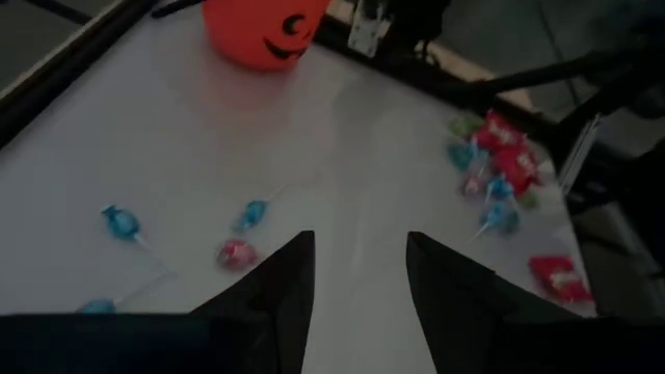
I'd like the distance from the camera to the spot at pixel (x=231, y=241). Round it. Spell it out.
thirty-two centimetres

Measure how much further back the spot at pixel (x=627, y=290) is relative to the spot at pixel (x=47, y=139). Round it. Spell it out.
one hundred fifty-seven centimetres

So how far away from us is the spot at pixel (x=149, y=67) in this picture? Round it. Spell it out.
forty-two centimetres

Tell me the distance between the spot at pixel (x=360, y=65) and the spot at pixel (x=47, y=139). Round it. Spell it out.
forty-five centimetres

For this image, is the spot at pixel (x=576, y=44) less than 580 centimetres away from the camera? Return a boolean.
true

